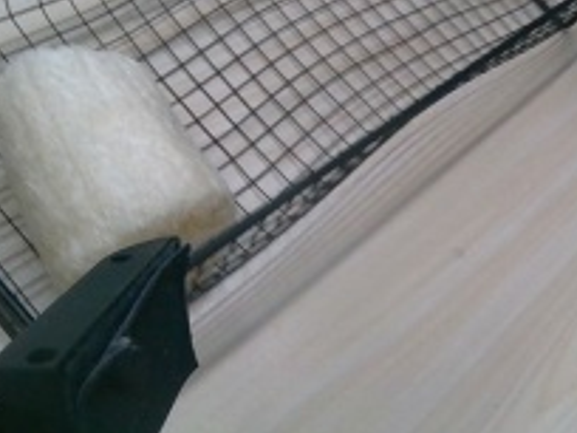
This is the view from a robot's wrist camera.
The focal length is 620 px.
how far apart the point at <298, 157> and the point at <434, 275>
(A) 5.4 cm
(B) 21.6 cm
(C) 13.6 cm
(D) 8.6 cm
D

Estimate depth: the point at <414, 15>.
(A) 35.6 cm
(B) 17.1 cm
A

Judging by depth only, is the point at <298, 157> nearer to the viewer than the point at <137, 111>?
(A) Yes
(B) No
B

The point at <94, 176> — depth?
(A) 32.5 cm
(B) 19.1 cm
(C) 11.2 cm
B

